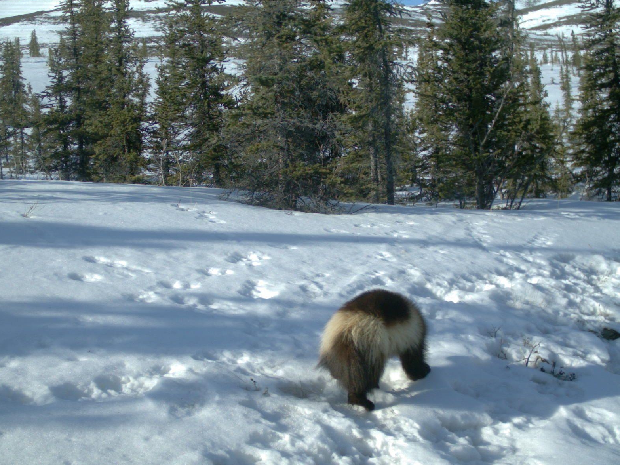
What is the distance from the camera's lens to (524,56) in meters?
24.8

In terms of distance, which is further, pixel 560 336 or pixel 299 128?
pixel 299 128

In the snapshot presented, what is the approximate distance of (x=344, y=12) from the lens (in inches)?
810

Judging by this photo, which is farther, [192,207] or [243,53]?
[243,53]

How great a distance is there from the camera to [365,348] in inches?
169

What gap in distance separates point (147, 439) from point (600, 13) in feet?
101

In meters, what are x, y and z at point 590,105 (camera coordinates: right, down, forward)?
(15.59, -7.04, 25.17)

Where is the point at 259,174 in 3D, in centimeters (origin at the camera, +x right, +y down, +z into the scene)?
(-132, -152, 1191)

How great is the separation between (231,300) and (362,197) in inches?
487

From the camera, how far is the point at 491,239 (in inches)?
395

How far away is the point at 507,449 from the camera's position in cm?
382

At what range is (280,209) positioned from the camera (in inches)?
463

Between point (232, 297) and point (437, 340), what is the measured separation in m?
2.75

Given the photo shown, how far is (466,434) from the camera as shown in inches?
159

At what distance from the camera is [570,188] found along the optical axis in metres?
31.8

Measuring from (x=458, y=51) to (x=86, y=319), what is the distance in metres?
18.5

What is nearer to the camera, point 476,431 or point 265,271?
point 476,431

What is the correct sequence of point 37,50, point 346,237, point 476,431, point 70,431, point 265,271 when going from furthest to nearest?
point 37,50 > point 346,237 > point 265,271 > point 476,431 > point 70,431

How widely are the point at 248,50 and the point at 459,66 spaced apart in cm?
1032

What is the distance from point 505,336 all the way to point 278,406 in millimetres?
3411

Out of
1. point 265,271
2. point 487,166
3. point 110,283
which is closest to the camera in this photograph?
point 110,283

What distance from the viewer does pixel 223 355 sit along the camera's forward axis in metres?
4.75

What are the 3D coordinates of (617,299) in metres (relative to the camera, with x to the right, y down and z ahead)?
(4.81, 1.05, 6.97)
